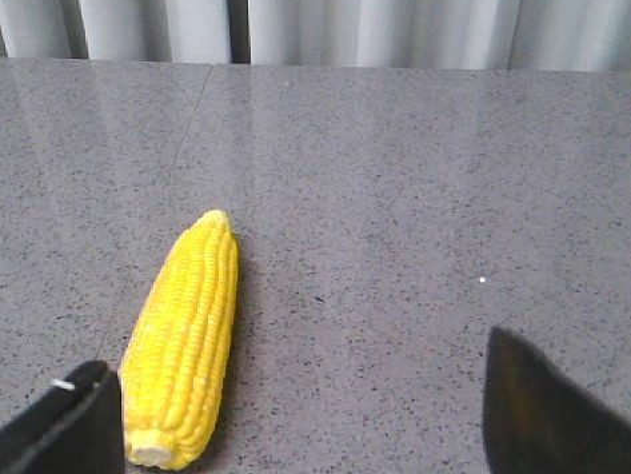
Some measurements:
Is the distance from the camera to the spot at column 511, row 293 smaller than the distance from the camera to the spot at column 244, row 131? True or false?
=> True.
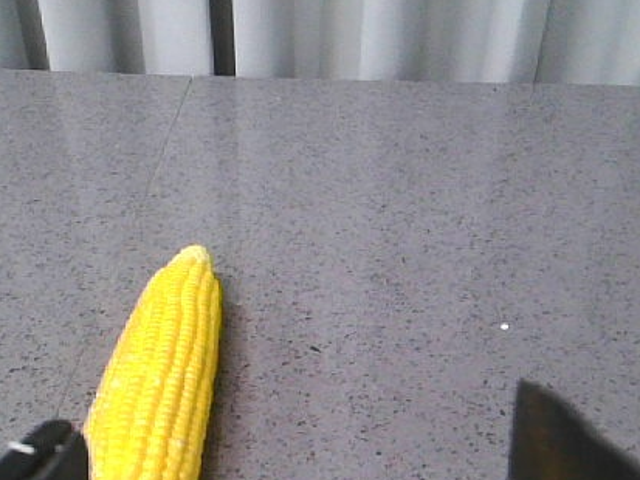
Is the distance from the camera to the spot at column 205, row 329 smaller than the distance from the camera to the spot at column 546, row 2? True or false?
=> True.
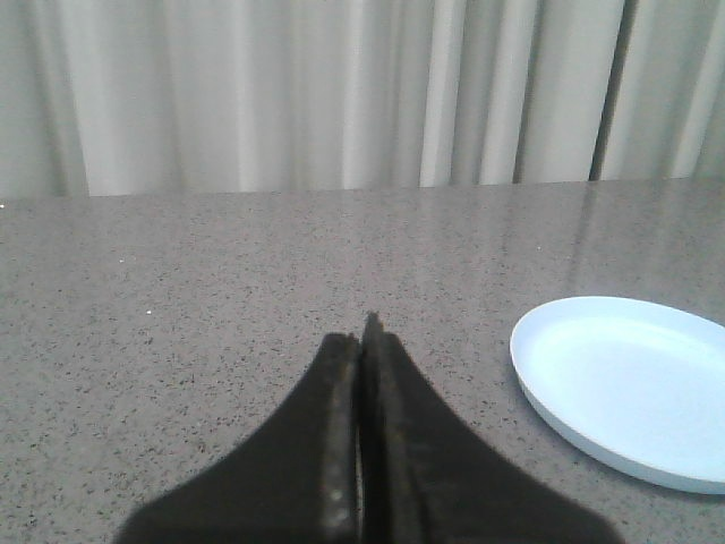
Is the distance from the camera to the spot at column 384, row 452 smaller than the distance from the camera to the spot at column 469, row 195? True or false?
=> True.
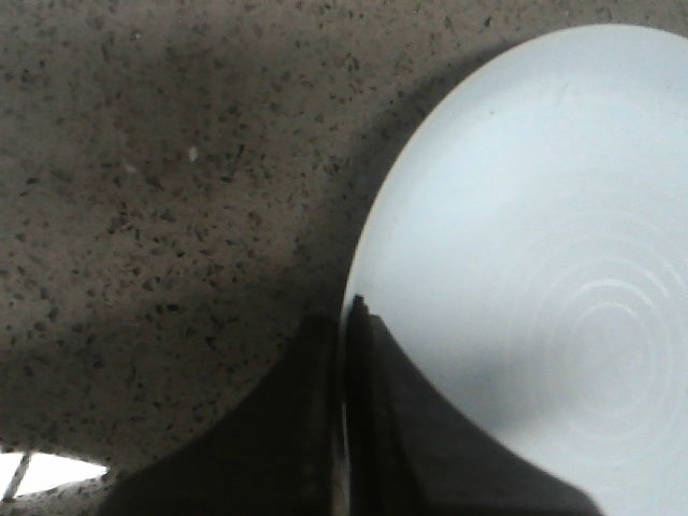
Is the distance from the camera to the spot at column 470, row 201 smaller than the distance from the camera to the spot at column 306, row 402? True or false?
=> False.
